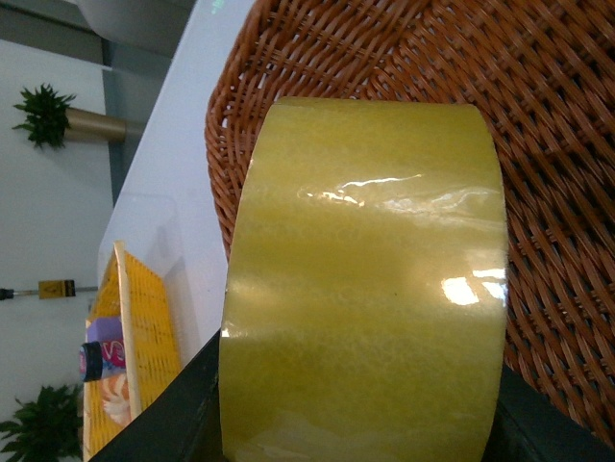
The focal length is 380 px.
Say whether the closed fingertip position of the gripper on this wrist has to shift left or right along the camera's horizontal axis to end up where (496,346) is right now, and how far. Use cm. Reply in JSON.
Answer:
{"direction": "right", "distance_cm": 2.4}

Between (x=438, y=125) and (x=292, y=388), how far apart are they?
0.059 m

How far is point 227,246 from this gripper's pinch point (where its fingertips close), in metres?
0.112

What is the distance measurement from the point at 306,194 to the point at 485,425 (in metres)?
0.051

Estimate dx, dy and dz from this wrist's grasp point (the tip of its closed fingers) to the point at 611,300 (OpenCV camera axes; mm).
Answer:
(87, -2, 18)

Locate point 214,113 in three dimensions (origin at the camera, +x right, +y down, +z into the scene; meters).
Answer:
(-0.054, -0.070, 0.220)

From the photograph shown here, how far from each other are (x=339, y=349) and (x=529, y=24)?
5.49 inches

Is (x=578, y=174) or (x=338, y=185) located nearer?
(x=338, y=185)

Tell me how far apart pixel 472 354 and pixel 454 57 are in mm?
141

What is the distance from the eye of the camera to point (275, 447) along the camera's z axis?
2.78 inches

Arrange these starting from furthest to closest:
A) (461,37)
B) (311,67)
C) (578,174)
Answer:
(311,67) → (461,37) → (578,174)

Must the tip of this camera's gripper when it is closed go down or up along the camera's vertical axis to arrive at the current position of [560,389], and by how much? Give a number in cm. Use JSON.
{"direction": "down", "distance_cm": 3.0}

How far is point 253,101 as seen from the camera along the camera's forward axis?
21.4cm

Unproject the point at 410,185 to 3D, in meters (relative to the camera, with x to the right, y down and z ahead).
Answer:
(0.019, -0.009, 0.070)

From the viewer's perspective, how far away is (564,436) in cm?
6.0

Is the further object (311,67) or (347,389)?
(311,67)

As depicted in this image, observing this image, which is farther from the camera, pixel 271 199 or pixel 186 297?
pixel 186 297

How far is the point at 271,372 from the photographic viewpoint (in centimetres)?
6.6

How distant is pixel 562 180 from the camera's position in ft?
0.431

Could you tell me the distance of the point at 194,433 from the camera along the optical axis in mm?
61

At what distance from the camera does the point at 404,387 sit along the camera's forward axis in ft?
0.211

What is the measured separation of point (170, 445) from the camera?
58 mm

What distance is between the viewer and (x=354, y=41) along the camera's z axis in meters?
0.188

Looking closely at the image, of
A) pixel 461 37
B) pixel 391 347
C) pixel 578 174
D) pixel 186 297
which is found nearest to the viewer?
pixel 391 347

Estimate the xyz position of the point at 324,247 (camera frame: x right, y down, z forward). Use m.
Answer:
(0.003, 0.002, 0.068)
